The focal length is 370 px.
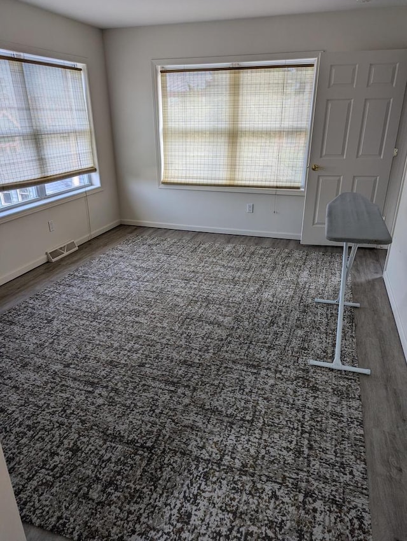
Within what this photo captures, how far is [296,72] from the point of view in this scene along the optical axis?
4.01m

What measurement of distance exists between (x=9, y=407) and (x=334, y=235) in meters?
2.00

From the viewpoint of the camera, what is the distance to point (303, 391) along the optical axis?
6.94 ft

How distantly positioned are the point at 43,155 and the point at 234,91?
2248 millimetres

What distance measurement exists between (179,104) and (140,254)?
1915mm

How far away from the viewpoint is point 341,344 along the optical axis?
254cm

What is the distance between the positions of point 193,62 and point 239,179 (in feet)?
4.70

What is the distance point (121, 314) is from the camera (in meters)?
2.94

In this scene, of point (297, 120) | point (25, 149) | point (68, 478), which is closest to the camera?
point (68, 478)

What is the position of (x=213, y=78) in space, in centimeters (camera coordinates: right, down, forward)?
(12, -223, 428)

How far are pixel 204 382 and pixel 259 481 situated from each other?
70 cm

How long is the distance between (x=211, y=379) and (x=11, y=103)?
3018 millimetres

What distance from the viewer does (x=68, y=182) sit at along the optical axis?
4.39 m

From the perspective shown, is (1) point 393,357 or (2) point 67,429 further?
(1) point 393,357

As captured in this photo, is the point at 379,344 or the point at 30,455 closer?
the point at 30,455

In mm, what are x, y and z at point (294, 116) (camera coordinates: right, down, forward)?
(1035, -1742, 4172)

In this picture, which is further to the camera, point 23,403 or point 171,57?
point 171,57

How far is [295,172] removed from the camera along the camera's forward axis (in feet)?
14.4

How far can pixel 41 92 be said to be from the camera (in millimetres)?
3635

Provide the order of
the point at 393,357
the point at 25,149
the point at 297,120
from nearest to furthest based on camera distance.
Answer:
the point at 393,357
the point at 25,149
the point at 297,120

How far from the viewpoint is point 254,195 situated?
4.60m

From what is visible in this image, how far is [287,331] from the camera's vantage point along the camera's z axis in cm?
271

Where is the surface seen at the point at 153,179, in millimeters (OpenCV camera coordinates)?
(-672, -1229, 4953)
